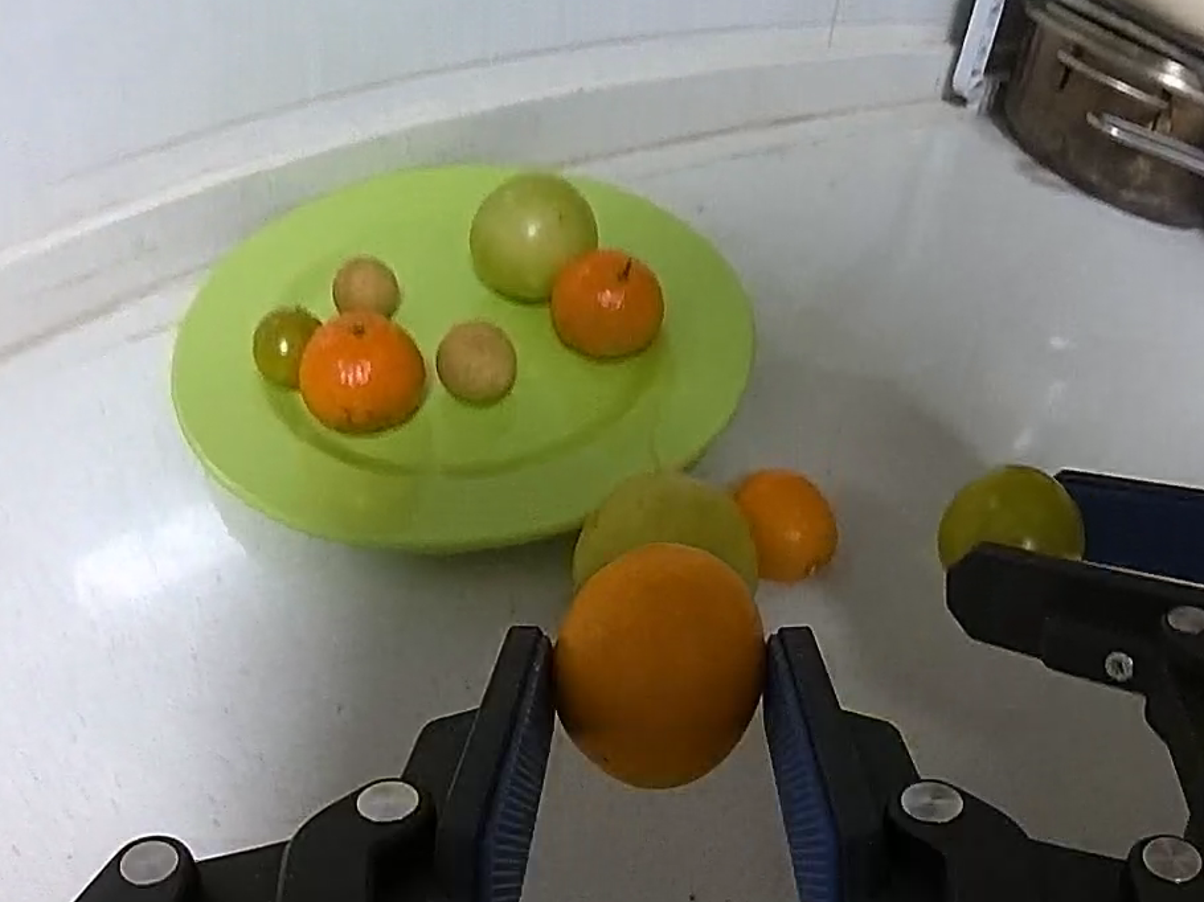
1. If this photo were mirrored horizontally, which would appear on the left, the big yellow-green fruit located at (1015, 504) or the orange located at (655, 665)?
the big yellow-green fruit
2. If this photo were printed on thin paper and viewed from the front, which side would the big yellow-green fruit located at (1015, 504) be on, right or left?
right
3. With pixel rows counted downward from the top edge, which has the smaller row number, the big yellow-green fruit located at (1015, 504) or the orange located at (655, 665)?
the big yellow-green fruit
4. Sorting by position in the frame with the highest in the image listed first, which of the orange located at (655, 665) or the big yellow-green fruit located at (1015, 504) comes first?
the big yellow-green fruit
